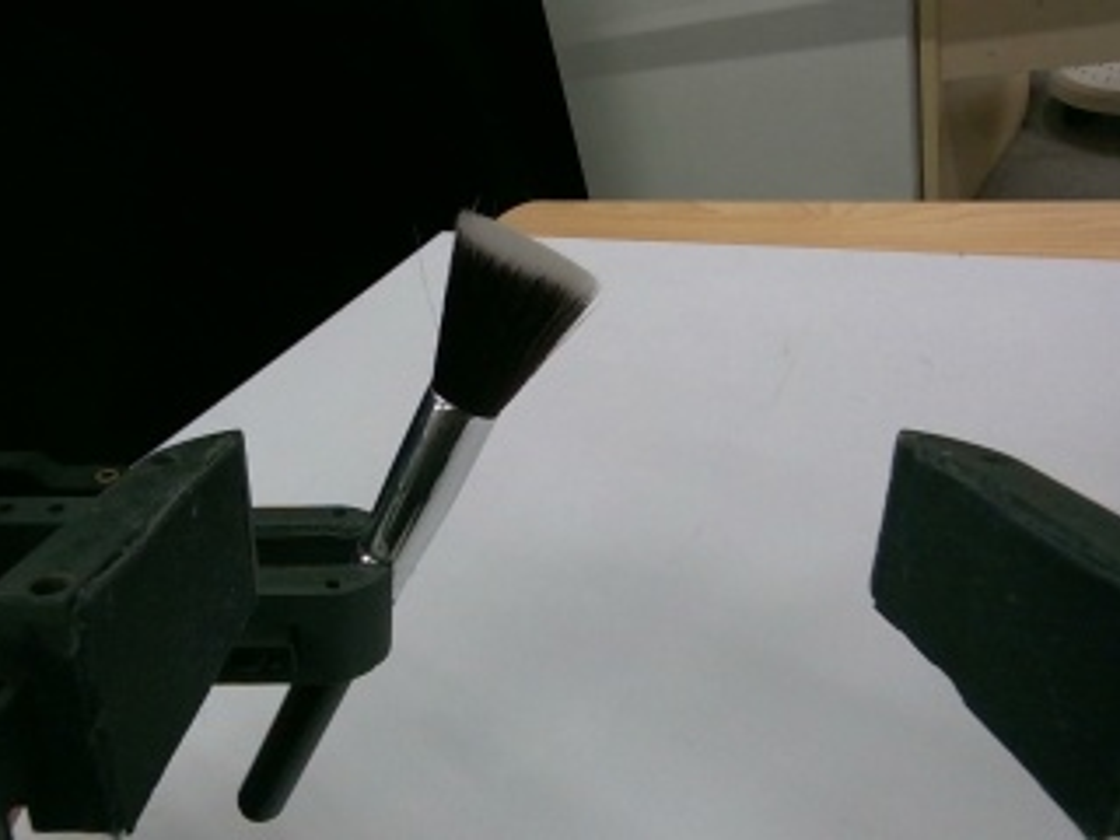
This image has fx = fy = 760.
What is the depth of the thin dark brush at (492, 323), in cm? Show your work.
Actual size ≈ 3.2 cm
Opposite edges: (454, 401), (534, 241)
Size in pixels = √((534 - 454)² + (401 - 241)²) = 179 px
Depth = focal length · actual size / size in pixels = 760 · 3.2 / 179 = 13.6 cm
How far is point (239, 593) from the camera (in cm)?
9.3
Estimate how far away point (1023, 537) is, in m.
0.071
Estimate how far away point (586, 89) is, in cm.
166.9
